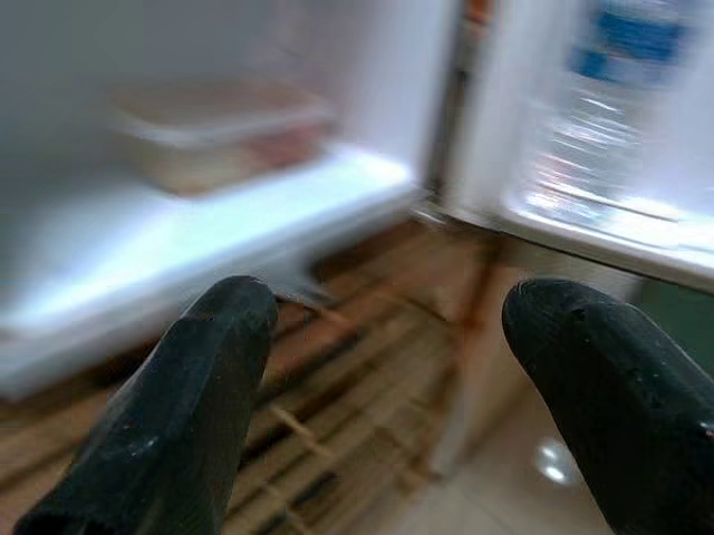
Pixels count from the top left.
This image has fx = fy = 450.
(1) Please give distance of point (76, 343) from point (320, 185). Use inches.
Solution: 9 inches
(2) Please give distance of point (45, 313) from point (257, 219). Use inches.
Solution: 6 inches
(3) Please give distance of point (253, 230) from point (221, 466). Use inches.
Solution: 10 inches
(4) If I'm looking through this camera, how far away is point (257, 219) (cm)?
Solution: 33 centimetres
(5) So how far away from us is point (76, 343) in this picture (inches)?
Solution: 9 inches
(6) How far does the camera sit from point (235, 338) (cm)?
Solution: 7 centimetres
